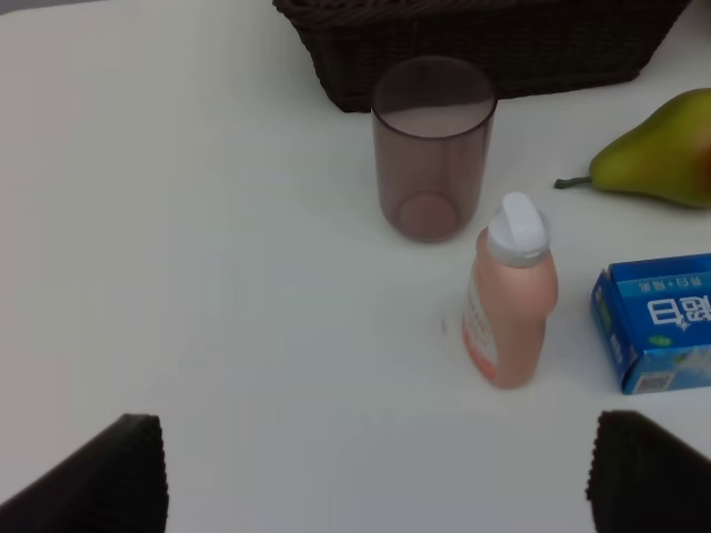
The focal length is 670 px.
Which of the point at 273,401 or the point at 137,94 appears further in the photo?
the point at 137,94

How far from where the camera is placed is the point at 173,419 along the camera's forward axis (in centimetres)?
30.7

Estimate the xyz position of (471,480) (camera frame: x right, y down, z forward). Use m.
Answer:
(0.050, 0.092, 0.288)

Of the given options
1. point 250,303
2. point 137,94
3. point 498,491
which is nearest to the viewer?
point 498,491

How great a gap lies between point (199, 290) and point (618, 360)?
0.666 feet

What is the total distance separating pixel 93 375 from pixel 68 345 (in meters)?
0.023

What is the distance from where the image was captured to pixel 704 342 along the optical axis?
27.6 cm

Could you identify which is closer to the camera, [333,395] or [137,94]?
[333,395]

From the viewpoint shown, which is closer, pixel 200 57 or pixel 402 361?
pixel 402 361

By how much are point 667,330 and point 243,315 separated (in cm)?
19.2

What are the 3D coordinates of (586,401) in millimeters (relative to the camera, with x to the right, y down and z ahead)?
(104, 62, 306)

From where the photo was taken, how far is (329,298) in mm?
340

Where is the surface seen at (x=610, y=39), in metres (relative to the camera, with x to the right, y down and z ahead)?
(0.146, -0.127, 0.388)

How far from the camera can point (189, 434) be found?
30.2 centimetres

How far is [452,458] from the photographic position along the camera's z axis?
29.3cm

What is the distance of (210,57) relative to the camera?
0.453 metres

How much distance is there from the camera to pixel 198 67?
0.448m

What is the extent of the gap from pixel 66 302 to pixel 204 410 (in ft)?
0.322

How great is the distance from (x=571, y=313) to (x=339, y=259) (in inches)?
4.69

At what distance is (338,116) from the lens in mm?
417

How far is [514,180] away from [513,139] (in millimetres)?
32

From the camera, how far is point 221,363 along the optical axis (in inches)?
12.66

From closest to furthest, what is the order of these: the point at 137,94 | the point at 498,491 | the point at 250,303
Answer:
the point at 498,491 < the point at 250,303 < the point at 137,94
